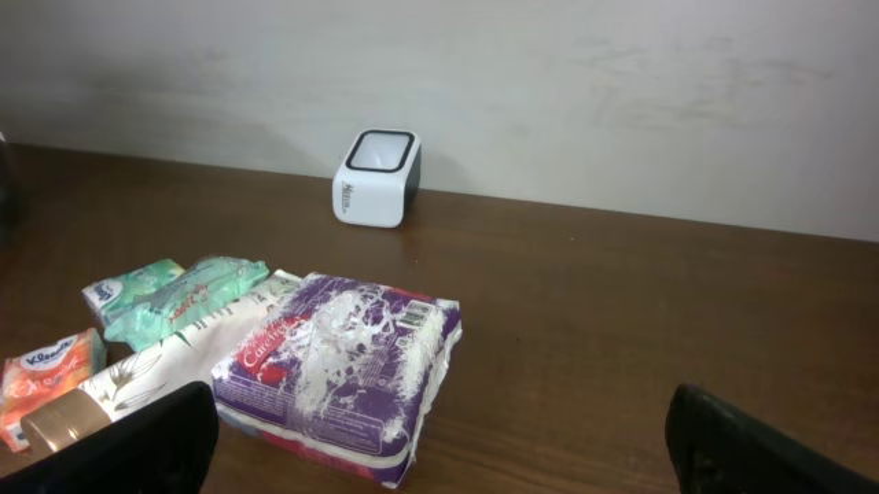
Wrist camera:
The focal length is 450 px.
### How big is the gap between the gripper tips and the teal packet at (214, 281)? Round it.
32 cm

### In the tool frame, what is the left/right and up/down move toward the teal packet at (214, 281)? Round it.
left by 18 cm, down by 11 cm

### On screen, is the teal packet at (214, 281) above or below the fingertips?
above

